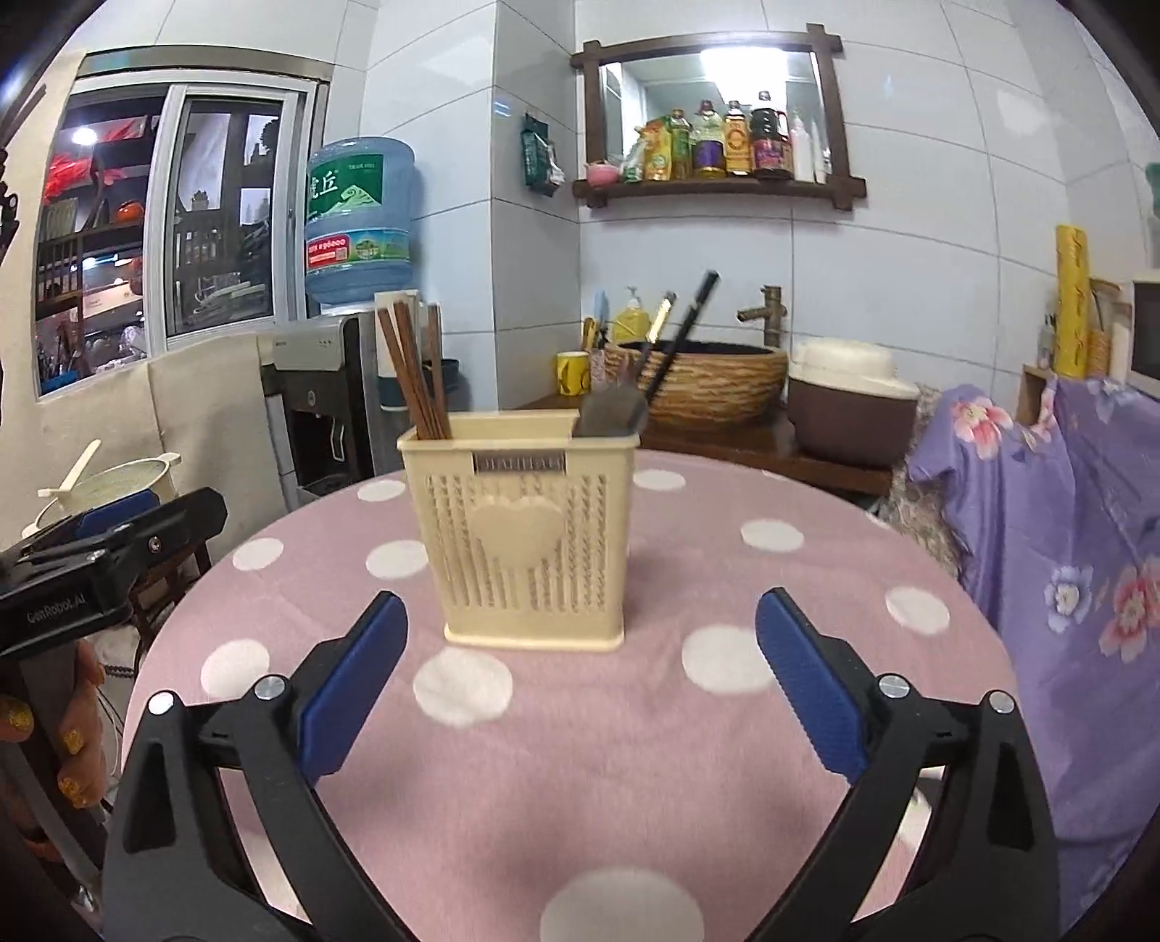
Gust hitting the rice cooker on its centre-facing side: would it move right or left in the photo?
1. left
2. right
2. right
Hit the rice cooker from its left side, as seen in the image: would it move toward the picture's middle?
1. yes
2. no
2. no
